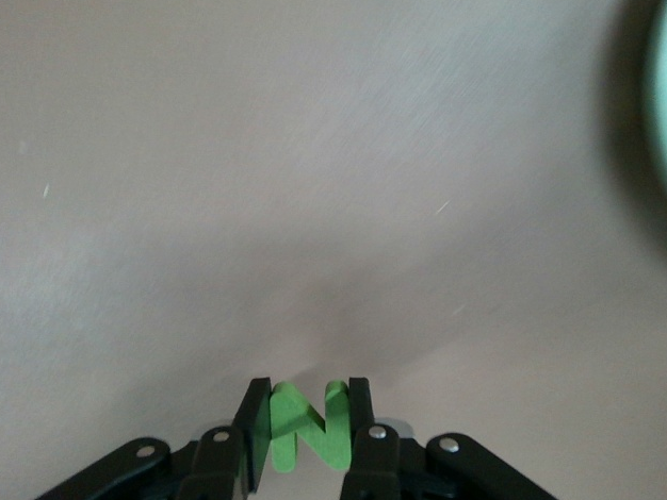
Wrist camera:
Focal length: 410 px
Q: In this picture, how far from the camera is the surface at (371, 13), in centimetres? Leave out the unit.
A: 17.4
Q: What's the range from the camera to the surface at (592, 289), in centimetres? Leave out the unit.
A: 19.5
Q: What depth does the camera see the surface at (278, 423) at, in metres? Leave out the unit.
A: 0.149
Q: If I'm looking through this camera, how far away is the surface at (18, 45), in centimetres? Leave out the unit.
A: 17.0
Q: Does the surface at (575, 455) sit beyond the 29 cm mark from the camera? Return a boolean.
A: false
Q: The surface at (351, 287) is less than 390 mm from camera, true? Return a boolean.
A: true
